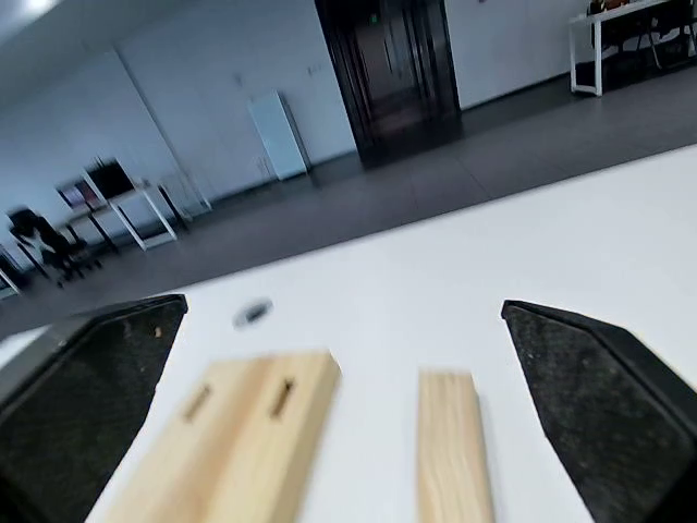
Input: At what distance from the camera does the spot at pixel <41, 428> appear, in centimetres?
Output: Roughly 5.0cm
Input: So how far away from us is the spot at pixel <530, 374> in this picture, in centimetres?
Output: Roughly 8.2cm
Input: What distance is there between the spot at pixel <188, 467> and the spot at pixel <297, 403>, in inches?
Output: Roughly 3.1in
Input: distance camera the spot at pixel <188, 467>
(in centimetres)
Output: Roughly 21.8cm
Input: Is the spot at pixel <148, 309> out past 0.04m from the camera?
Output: Yes
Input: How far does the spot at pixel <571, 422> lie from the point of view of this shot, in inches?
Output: Roughly 2.7in
